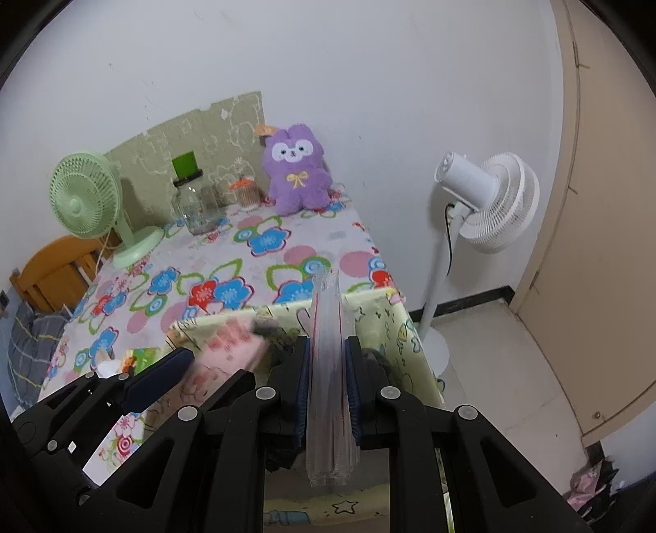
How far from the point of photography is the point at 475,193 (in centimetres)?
51.0

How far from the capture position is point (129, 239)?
510mm

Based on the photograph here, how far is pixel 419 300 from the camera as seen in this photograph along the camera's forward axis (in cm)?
101.7

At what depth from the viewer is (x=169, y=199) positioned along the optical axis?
1.928 ft

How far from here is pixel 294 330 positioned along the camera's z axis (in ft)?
0.669

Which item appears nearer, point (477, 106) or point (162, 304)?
point (162, 304)

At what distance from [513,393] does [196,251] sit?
1.243m

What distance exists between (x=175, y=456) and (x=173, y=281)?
0.435 meters

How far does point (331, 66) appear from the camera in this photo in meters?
0.438

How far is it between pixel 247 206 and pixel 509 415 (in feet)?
3.949

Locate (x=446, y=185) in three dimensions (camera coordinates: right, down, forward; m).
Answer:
(0.291, -0.231, 0.531)

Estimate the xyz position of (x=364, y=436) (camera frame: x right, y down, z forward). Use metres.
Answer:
(0.012, 0.047, 0.066)

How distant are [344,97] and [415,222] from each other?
44.4 cm

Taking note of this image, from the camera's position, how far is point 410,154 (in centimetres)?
61.2

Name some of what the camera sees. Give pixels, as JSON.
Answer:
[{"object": "clear plastic packet", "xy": [327, 369]}]

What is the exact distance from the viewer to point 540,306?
870mm

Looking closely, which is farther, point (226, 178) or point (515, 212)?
point (226, 178)
